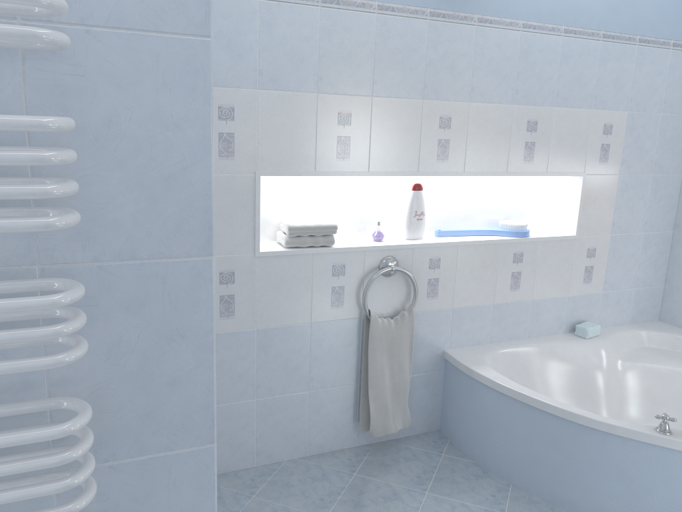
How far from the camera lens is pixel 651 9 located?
306 cm

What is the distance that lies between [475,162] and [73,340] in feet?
7.60

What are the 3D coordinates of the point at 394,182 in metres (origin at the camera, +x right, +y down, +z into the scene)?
(0.26, -0.36, 2.89)

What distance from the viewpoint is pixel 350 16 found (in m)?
2.43

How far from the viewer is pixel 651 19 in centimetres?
307

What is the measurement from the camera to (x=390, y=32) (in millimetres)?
2511

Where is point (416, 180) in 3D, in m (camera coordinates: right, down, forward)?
(0.38, -0.38, 2.94)

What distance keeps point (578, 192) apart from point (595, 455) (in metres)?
1.40

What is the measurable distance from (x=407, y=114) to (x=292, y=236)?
29.3 inches

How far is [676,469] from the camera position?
223cm

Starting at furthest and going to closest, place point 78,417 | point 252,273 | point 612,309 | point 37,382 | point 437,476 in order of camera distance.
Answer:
point 612,309, point 437,476, point 252,273, point 37,382, point 78,417

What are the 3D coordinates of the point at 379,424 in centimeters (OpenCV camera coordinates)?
(19, 80, 281)

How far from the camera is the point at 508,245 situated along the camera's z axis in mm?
3016

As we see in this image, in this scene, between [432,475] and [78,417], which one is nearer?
[78,417]

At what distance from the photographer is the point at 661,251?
348cm

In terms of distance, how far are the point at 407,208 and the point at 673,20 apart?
5.87 ft

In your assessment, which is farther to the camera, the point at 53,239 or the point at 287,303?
the point at 287,303

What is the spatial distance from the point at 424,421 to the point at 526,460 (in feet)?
1.98

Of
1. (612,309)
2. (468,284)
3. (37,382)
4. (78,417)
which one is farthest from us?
(612,309)

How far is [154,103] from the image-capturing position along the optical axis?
2.84 ft

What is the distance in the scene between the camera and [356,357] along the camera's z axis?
9.17 feet

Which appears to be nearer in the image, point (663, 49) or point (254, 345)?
point (254, 345)

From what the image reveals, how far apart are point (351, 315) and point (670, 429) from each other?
136 centimetres
